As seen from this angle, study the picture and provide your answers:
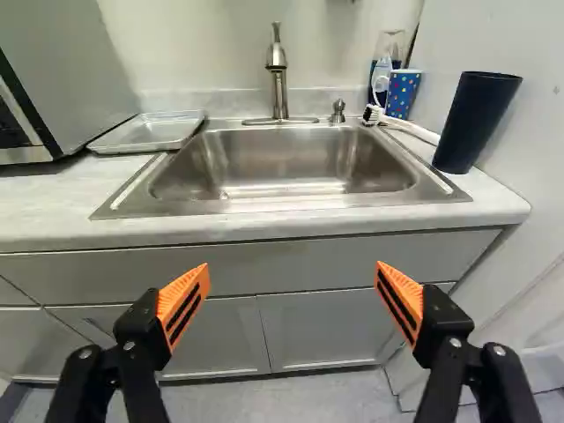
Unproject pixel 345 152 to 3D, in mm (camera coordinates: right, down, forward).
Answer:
(186, -227, 717)

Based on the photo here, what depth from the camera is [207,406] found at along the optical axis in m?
0.777

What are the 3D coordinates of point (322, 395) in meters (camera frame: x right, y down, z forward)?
(0.127, 0.689, 0.817)

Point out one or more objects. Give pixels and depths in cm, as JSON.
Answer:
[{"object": "navy cup", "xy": [476, 122], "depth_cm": 35.4}]

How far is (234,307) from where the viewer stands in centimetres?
47.3

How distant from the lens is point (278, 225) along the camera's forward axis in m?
0.325

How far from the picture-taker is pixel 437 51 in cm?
54.1

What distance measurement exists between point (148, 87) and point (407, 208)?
0.865 meters

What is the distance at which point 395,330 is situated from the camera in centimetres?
65.3

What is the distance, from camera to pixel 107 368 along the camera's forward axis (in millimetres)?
100

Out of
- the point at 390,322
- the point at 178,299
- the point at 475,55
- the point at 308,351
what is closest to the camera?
the point at 178,299

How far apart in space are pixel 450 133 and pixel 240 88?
0.650 m

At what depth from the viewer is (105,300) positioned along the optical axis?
16.57 inches

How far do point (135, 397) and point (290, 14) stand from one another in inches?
34.37

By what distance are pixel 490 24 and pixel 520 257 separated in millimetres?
451

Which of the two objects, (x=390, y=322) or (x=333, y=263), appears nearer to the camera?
(x=333, y=263)

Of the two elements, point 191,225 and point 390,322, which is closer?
point 191,225

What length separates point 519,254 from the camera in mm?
364
